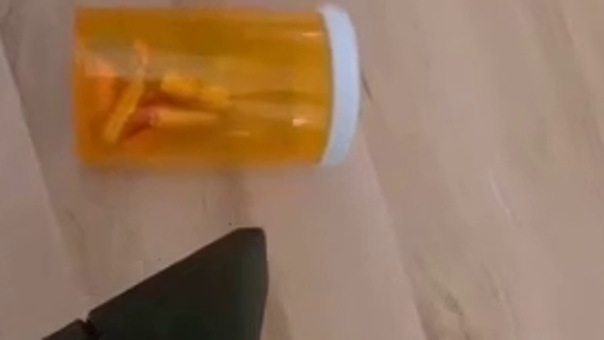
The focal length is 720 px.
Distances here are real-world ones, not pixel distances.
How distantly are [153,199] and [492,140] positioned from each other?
0.113 metres

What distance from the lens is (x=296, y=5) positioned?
0.222 metres

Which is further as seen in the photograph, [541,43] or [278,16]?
[541,43]

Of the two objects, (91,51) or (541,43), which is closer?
(91,51)

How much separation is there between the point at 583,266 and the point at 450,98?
79mm

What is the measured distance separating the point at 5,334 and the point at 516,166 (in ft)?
0.531

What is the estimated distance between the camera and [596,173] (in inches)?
9.96

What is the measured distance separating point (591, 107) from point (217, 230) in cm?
14.5

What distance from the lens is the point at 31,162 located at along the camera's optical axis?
0.195 m

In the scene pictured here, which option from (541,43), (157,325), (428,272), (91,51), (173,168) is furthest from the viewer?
(541,43)

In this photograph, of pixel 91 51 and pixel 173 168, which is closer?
pixel 91 51

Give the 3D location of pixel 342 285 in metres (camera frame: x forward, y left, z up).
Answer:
(0.219, -0.013, -0.035)

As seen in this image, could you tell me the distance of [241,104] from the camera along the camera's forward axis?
18.5 centimetres

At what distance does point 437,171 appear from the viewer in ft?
0.763

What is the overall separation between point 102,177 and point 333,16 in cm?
7.6

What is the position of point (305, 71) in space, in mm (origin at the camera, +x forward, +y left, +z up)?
(181, -1, 25)

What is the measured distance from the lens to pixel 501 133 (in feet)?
0.792

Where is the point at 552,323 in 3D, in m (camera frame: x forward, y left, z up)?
(0.241, -0.087, -0.053)

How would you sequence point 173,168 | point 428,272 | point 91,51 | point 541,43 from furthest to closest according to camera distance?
point 541,43 → point 428,272 → point 173,168 → point 91,51

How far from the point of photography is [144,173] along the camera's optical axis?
0.204m

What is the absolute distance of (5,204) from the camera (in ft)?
0.632

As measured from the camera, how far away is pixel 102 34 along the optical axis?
0.603 ft

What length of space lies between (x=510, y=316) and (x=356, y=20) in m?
0.111
